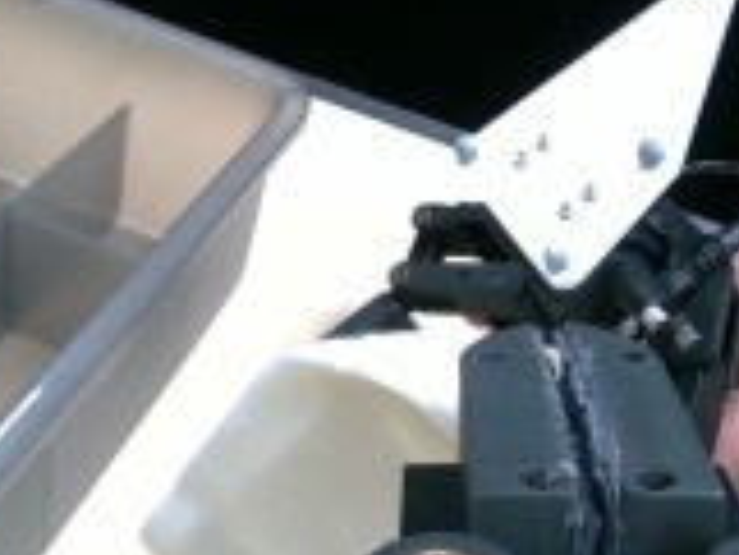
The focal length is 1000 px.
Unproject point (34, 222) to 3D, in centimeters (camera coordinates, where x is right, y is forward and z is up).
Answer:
(-9.6, 30.0, 1.5)

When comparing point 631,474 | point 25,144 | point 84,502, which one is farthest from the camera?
point 25,144

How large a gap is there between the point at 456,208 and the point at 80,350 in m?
0.14

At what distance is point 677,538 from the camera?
0.253 ft

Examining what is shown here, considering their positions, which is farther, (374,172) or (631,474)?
(374,172)

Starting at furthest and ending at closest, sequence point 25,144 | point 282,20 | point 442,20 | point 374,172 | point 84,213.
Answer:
1. point 282,20
2. point 442,20
3. point 374,172
4. point 25,144
5. point 84,213

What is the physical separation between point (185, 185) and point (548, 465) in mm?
300

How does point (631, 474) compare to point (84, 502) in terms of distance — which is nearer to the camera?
point (631, 474)

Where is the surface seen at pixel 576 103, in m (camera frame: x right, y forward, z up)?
(0.052, 0.246, 0.043)

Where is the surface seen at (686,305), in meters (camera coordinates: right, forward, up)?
(0.079, 0.242, -0.007)

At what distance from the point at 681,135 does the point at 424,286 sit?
0.11 m

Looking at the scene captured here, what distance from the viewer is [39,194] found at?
0.32 m

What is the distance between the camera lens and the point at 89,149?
340 mm

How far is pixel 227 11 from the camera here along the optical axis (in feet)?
2.55

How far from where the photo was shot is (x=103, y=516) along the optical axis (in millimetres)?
286

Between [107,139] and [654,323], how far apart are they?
20.6 centimetres

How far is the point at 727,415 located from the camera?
0.29 meters

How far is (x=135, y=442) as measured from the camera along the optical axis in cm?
30.9

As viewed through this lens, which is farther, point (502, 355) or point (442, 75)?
point (442, 75)

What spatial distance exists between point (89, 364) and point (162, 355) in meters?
0.08

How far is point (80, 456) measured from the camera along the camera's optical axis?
26.3 cm

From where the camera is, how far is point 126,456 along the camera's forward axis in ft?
1.00

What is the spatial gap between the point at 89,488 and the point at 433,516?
218 millimetres
